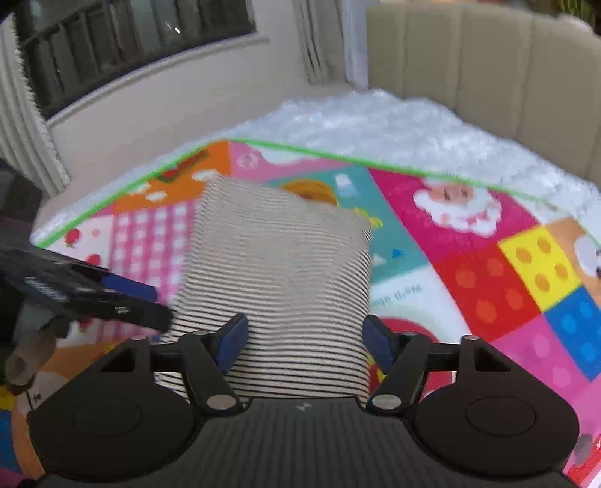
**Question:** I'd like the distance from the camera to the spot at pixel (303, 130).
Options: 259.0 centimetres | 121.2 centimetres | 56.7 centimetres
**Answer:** 56.7 centimetres

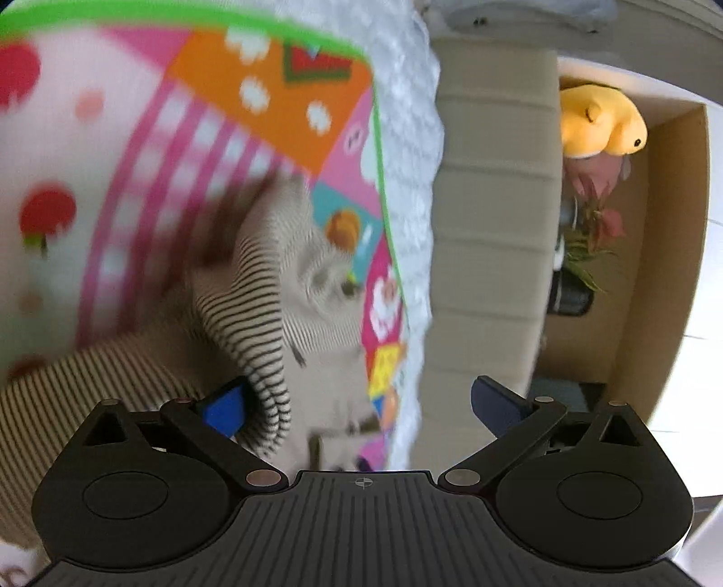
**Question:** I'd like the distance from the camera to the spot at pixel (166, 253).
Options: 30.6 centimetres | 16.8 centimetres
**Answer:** 16.8 centimetres

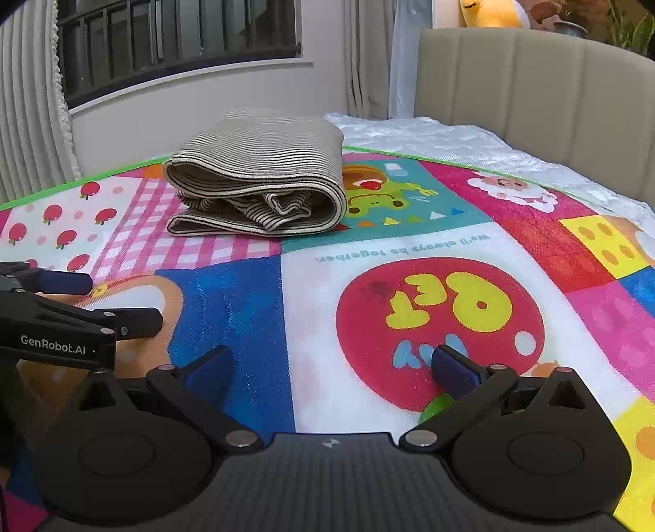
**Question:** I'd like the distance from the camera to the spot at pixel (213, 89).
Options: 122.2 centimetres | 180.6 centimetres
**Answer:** 122.2 centimetres

